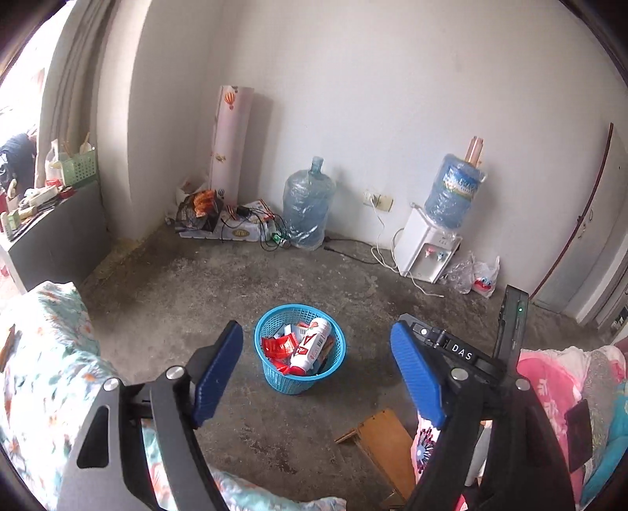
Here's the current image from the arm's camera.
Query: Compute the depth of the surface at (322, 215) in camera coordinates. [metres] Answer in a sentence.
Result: In camera coordinates, the surface at (322, 215) has a depth of 1.285 m.
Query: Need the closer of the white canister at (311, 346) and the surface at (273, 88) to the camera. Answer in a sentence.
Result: From the camera's viewpoint, the closer of the white canister at (311, 346) and the surface at (273, 88) is the white canister at (311, 346).
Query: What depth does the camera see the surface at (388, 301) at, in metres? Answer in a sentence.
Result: The distance from the camera to the surface at (388, 301) is 1.173 m.
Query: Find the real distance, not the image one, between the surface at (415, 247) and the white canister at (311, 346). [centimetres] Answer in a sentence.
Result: The distance separating the surface at (415, 247) and the white canister at (311, 346) is roughly 92.8 cm.
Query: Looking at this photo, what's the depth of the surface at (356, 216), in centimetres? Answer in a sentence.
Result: The surface at (356, 216) appears at a camera distance of 145.9 cm.
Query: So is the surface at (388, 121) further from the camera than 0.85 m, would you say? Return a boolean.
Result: True
